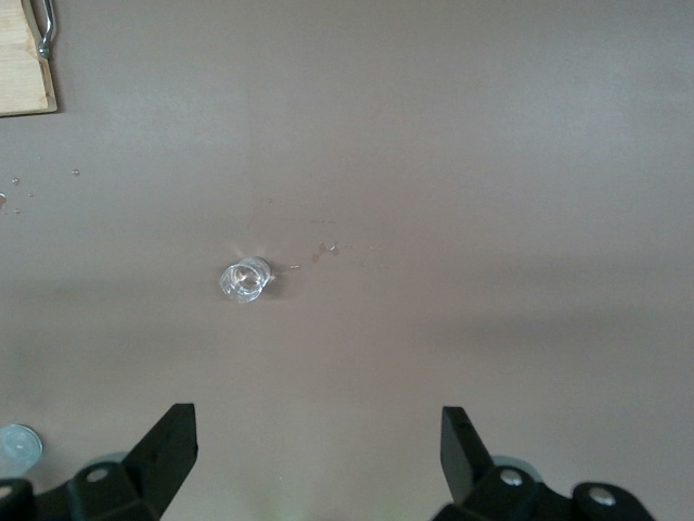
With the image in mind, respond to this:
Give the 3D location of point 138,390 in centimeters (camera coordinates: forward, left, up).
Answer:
(60.6, 30.7, -18.6)

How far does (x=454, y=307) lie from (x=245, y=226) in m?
0.300

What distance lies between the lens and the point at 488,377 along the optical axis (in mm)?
588

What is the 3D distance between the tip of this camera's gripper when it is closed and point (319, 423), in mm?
481

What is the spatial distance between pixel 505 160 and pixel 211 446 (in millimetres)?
577

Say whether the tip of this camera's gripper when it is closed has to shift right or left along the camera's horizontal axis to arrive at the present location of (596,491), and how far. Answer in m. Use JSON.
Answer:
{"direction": "right", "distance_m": 0.069}

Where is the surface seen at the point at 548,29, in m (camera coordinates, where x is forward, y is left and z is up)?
(0.491, -0.235, 0.275)

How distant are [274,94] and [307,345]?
0.331 m

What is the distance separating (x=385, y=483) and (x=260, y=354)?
27.4 centimetres

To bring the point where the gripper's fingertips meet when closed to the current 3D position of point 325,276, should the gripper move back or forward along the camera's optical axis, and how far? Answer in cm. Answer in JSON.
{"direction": "forward", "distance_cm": 39.9}

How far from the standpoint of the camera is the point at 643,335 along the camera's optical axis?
0.570 meters

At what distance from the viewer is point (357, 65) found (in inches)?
19.88

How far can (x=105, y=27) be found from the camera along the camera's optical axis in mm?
502

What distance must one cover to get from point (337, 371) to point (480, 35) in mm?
468

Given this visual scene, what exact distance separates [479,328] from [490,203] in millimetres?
170

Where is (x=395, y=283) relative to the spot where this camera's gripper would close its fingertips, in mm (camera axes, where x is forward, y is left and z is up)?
(399, -72, 31)

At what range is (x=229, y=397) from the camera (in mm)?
605

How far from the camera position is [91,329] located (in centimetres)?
58.7

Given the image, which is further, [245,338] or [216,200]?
[245,338]

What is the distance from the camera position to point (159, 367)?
59.7cm

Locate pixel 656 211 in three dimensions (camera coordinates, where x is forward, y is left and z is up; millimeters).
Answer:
(534, -394, 66)

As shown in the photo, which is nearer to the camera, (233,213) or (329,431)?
(233,213)

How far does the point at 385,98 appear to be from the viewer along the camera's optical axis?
0.512 metres

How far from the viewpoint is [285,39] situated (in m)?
0.501
